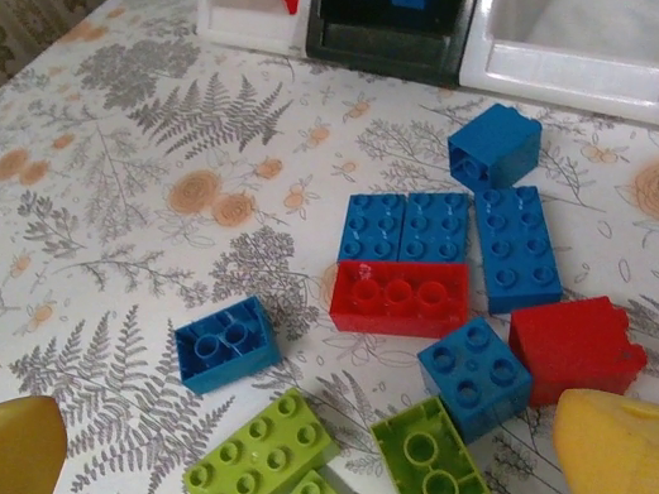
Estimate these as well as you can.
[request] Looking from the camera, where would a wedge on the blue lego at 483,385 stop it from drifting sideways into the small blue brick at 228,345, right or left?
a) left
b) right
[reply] a
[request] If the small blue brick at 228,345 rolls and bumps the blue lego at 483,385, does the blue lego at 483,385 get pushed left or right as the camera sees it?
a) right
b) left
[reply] a
